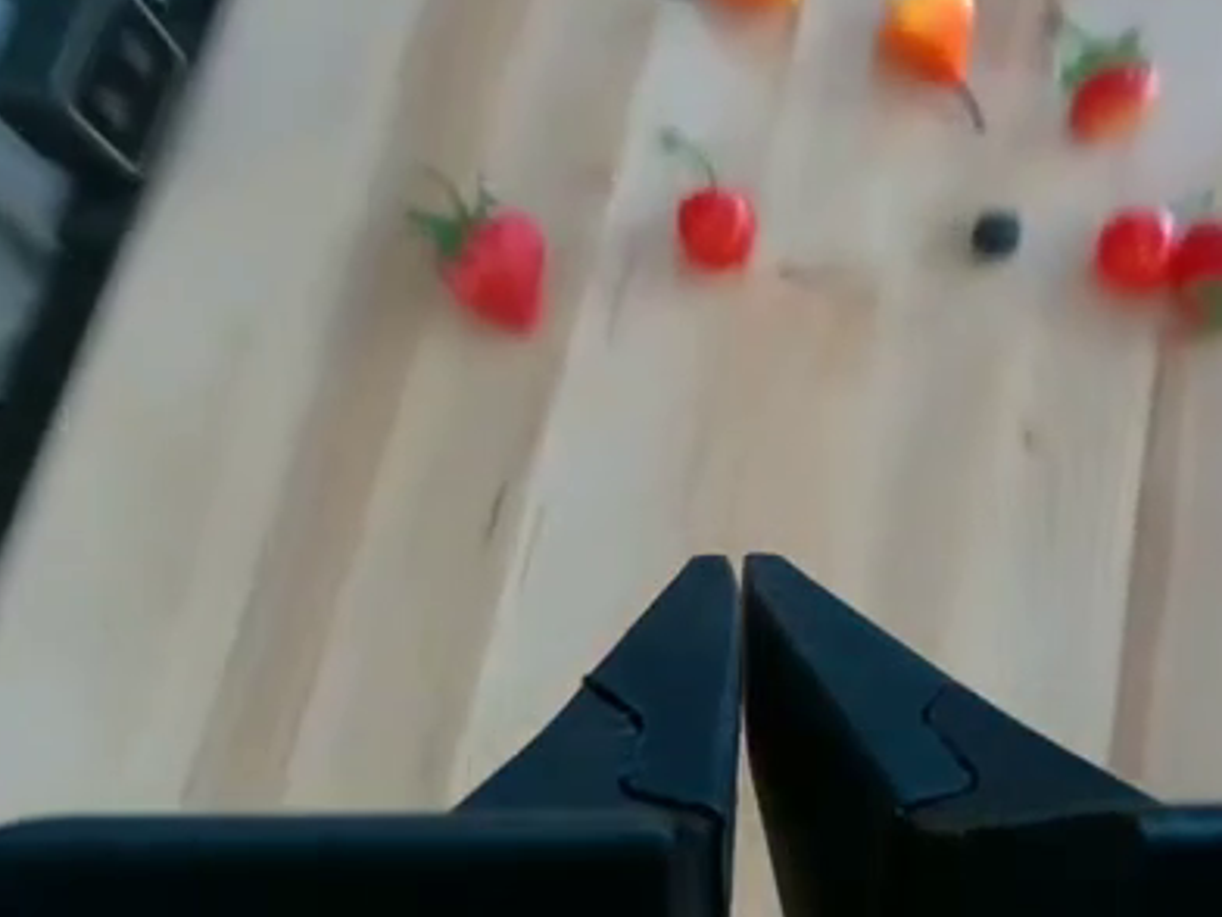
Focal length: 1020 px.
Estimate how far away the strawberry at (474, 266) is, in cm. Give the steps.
True size ≈ 3.0 cm
Opposite edges: (455, 299), (510, 208)
Size in the image = sqrt((510 - 455)^2 + (299 - 208)^2) = 106 px
Distance = focal length * true size / size in the image = 1020 * 3.0 / 106 = 28.9 cm
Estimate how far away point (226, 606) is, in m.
0.28
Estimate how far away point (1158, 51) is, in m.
0.34
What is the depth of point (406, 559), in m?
0.29
